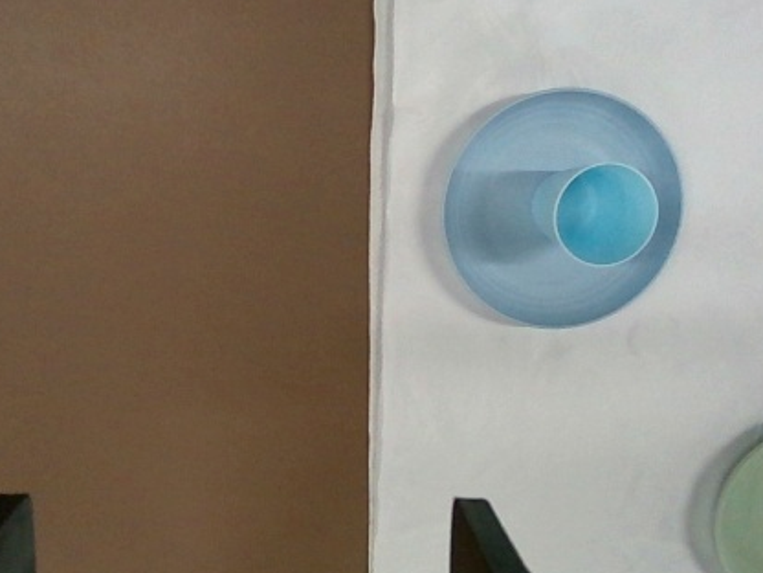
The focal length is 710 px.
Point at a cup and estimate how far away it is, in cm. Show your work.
Location: (604, 215)
Endpoints: (532, 213), (657, 213)
Span in pixels = 657 - 532 = 125 px
Real span ≈ 9.1 cm
Distance from the camera = focal length * real span / span in pixels = 710 * 9.1 / 125 = 51.7 cm
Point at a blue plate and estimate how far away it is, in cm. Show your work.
Location: (516, 281)
Endpoints: (444, 208), (681, 208)
Span in pixels = 681 - 444 = 237 px
Real span ≈ 19.6 cm
Distance from the camera = focal length * real span / span in pixels = 710 * 19.6 / 237 = 58.7 cm
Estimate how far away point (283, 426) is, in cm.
64.7
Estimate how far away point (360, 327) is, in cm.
62.8
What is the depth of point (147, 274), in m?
0.625
